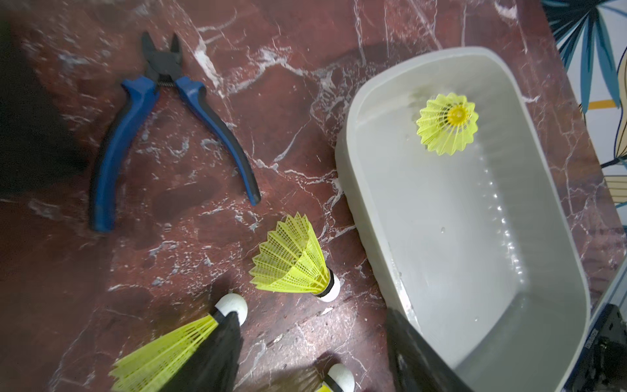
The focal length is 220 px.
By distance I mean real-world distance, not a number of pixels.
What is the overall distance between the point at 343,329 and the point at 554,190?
300 mm

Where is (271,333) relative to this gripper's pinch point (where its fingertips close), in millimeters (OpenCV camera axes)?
(-37, 66, 103)

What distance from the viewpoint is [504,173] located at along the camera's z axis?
0.990ft

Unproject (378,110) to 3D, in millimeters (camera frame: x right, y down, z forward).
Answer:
(76, -91, 251)

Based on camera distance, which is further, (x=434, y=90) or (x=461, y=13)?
(x=461, y=13)

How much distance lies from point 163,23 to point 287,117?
0.422ft

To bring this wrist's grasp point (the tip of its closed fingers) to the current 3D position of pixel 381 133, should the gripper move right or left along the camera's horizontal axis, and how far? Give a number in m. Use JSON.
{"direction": "right", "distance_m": 0.080}

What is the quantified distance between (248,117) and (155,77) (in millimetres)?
73

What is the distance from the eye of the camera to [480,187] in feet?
1.019

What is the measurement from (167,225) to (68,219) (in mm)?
62

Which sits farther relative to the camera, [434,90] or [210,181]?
[434,90]

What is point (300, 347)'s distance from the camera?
205mm

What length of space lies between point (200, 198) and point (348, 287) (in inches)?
6.44

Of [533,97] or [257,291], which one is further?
[533,97]

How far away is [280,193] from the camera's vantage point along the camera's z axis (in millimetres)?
212

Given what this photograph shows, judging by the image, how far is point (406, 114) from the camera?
0.273 meters

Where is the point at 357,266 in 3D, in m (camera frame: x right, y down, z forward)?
(0.048, 0.071, 0.234)

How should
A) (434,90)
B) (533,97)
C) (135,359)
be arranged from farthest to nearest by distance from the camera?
1. (533,97)
2. (434,90)
3. (135,359)

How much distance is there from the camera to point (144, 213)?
0.173 meters

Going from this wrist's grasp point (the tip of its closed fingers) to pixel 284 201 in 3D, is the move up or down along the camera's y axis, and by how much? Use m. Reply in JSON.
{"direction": "up", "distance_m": 0.044}

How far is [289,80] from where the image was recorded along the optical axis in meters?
0.227

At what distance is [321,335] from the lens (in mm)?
213

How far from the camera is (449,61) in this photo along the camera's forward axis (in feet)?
0.759

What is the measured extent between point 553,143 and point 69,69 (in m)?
0.664

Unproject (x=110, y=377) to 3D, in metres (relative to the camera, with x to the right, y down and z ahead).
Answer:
(-0.145, 0.123, 0.157)

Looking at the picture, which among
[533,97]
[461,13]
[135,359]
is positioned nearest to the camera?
[135,359]

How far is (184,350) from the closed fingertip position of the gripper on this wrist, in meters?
0.108
